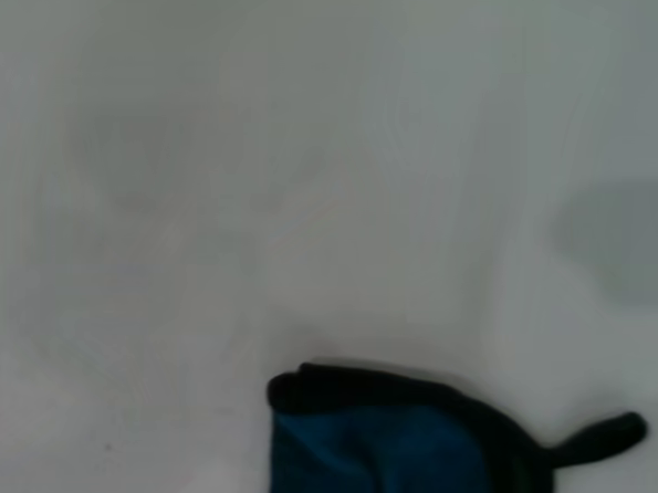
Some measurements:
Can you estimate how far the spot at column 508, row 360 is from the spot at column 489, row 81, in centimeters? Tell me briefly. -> ~11.8 centimetres
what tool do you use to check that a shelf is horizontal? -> a spirit level
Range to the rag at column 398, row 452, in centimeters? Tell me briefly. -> Close to 26.8 centimetres.
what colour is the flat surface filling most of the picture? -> It's a light grey.
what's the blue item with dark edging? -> a piece of cloth
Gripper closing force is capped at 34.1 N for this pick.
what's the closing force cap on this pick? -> 34.1 N
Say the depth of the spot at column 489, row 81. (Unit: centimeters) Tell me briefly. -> Approximately 28.4 centimetres.
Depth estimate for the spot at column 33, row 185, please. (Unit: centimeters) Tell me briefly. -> About 30.7 centimetres.
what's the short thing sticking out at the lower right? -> It's a black tab or hanging loop.
